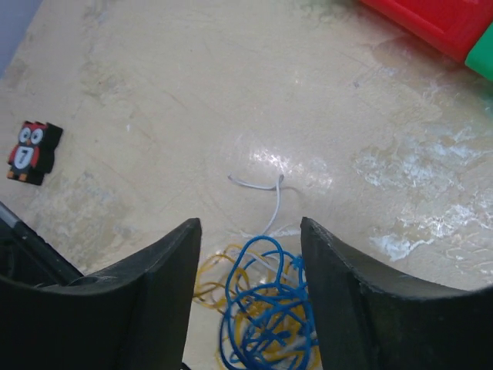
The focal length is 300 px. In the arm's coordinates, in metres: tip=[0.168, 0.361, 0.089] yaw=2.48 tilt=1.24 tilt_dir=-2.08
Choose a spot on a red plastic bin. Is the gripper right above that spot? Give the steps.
Red plastic bin: pixel (451, 25)
Going straight down, the gripper lands at: (293, 245)
Gap right in the image ≈ 0.109 m
Gap up in the image ≈ 0.108 m
Image right, in the arm's axes = (cos(yaw), sin(yaw)) = (cos(2.48), sin(2.48)) = (-0.789, 0.614)
Image up, in the arm's axes = (-sin(yaw), cos(yaw)) = (-0.614, -0.789)
Move = gap right * image right + gap up * image up = 0.109 * (-0.789, 0.614) + 0.108 * (-0.614, -0.789) = (-0.152, -0.018) m
Goal = tip + move = (0.168, 0.361) + (-0.152, -0.018) = (0.016, 0.343) m
Distance to move = sqrt((-0.152)^2 + (-0.018)^2) = 0.153 m
Lined up (within 0.02 m)? 0.153 >= 0.02, so no
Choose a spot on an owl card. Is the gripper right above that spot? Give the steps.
Owl card: pixel (31, 159)
Going straight down, the gripper lands at: (293, 245)
Gap right in the image ≈ -0.276 m
Gap up in the image ≈ 0.103 m
Image right, in the arm's axes = (cos(yaw), sin(yaw)) = (cos(2.48), sin(2.48)) = (-0.789, 0.614)
Image up, in the arm's axes = (-sin(yaw), cos(yaw)) = (-0.614, -0.789)
Move = gap right * image right + gap up * image up = -0.276 * (-0.789, 0.614) + 0.103 * (-0.614, -0.789) = (0.155, -0.251) m
Goal = tip + move = (0.168, 0.361) + (0.155, -0.251) = (0.323, 0.110) m
Distance to move = sqrt(0.155^2 + (-0.251)^2) = 0.295 m
Lined up (within 0.02 m)? 0.295 >= 0.02, so no
